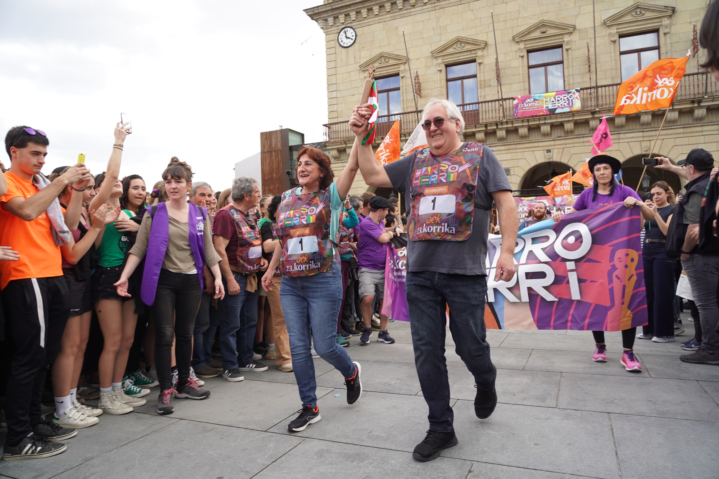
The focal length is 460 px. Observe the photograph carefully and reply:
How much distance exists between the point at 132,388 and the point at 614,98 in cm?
1968

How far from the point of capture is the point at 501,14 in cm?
2031

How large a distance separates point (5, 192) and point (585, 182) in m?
12.7

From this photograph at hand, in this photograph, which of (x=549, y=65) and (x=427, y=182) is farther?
(x=549, y=65)

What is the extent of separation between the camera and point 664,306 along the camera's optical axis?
6121 mm

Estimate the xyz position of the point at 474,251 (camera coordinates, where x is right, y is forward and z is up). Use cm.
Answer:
(71, 286, -8)

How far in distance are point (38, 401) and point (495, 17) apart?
21.9m

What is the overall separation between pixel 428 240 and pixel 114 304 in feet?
9.12

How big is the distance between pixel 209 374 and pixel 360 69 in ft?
67.0

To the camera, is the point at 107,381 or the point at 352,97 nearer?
the point at 107,381

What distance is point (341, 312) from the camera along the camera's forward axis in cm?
697

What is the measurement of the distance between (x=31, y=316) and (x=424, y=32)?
71.8ft

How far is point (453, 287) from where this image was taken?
2861 millimetres

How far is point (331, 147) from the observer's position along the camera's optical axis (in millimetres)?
23266

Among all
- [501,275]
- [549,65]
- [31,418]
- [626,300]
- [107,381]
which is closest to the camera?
[501,275]

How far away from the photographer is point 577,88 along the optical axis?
18844 mm

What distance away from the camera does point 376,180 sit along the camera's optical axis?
314cm

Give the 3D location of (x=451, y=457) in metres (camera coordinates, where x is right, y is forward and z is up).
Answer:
(0.55, 2.76, -1.29)

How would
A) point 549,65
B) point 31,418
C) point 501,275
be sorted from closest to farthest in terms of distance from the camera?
1. point 501,275
2. point 31,418
3. point 549,65

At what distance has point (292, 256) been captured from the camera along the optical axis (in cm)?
352

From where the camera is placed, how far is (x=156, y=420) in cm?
367

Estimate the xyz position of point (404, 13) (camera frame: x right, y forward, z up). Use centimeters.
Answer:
(211, 2198, 1071)
